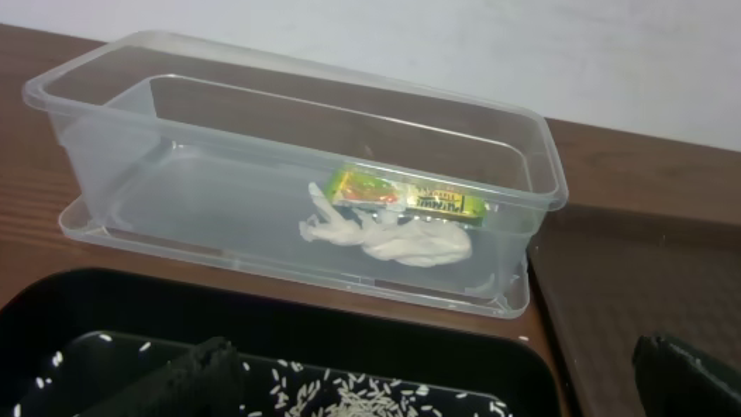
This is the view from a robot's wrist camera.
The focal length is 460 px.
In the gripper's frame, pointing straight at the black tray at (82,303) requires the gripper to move down.
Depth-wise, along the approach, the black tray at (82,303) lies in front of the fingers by 115 millimetres.
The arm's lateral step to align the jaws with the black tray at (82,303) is 183 millimetres to the left.
